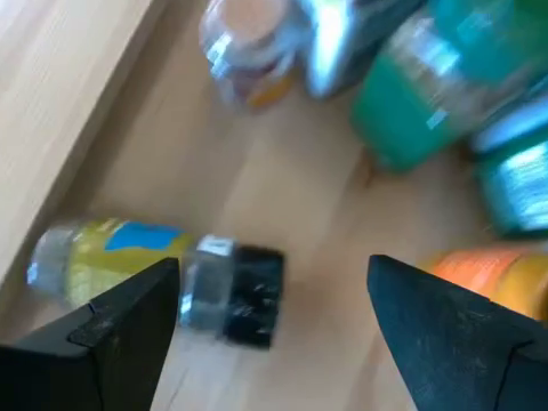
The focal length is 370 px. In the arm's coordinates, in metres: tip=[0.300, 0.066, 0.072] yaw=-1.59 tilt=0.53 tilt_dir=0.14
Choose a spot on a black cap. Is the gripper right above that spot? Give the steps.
Black cap: pixel (257, 291)
Spot straight below the gripper: (270, 272)
Error right in the image ≈ -0.005 m
Error up in the image ≈ -0.007 m
Image right, in the arm's axes = (cos(yaw), sin(yaw)) = (cos(-1.59), sin(-1.59)) = (-0.019, -1.000)
Image up, in the arm's axes = (-sin(yaw), cos(yaw)) = (1.000, -0.019)
Move = error right × image right + error up × image up = -0.005 × (-0.019, -1.000) + (-0.007) × (1.000, -0.019) = (-0.007, 0.005) m
Target = tip + move = (0.300, 0.066) + (-0.007, 0.005) = (0.293, 0.071) m
Distance to move = √((-0.007)² + 0.005²) = 0.009 m
Lined up (within 0.02 m)? 0.009 < 0.02, so yes
